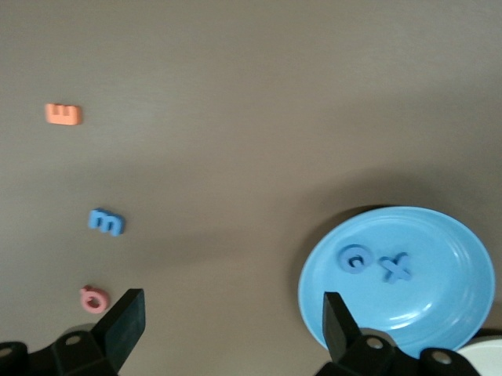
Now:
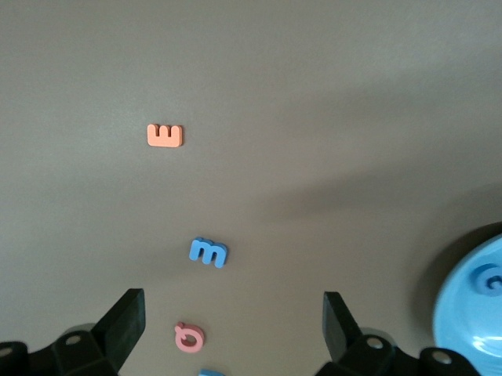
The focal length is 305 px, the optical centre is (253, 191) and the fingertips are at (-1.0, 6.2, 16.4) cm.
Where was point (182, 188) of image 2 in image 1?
[81, 163]
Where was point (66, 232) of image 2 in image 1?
out of view
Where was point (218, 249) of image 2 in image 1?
[114, 219]
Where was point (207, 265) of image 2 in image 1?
[104, 233]
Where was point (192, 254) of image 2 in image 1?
[91, 223]
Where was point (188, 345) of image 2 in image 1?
[93, 306]
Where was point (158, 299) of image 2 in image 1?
[64, 264]
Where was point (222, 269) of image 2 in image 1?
[118, 237]
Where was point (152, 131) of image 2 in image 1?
[52, 109]
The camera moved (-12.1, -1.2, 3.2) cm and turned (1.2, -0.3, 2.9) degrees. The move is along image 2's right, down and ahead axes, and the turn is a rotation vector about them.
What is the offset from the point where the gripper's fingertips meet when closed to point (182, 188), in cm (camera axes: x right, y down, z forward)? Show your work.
Same point in image 1: (81, 163)
Lens distortion: small
Without the rotation = (81, 163) rotated by (-1.2, 0.3, -2.9) degrees = (82, 178)
Disparity in x = 82 - 182 = -100 px
Pixels from centre = 82 - 253 = -171 px
Depth = (focal length × move right - pixels from centre × move ahead) / disparity = (305 × (-12.1) - (-171) × 3.2) / (-100) = (-3690.5 - (-547.2)) / (-100) = -3143.3 / (-100) = 31.4 cm
Right of the camera = (x - centre x) × depth / focal length = (182 - 253) × 31.4 / 305 = -7.3 cm
Down from the camera = (y - centre y) × depth / focal length = (188 - 191) × 31.4 / 305 = -0.3 cm
From the fingertips = (right, down, depth) - fingertips = (-7.3, -0.3, 31.4) - (-1.0, 6.2, 16.4) = (-6.3, -6.5, 15.0) cm
If I closed now, would that point be between the fingertips? no
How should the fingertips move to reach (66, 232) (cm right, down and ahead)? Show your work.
Same point in image 1: out of view, so can't triangulate
Depth by eye ≈ 33.1 cm
Right of the camera ≈ -20.5 cm
Down from the camera ≈ 4.5 cm
From the fingertips = (right, down, depth) - fingertips = (-20.5, 4.5, 33.1) - (-1.0, 6.2, 16.4) = (-19.5, -1.7, 16.7) cm
If I closed now, would that point be between the fingertips? no
